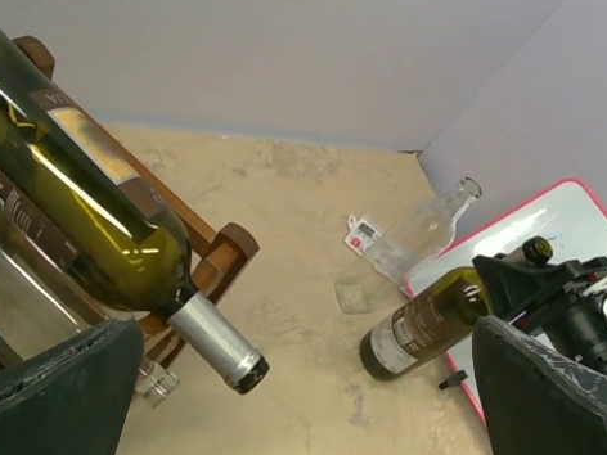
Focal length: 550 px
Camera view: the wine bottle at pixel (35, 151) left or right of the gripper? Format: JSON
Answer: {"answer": "left"}
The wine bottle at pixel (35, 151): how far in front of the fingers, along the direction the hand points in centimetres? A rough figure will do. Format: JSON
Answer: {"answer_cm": 17}
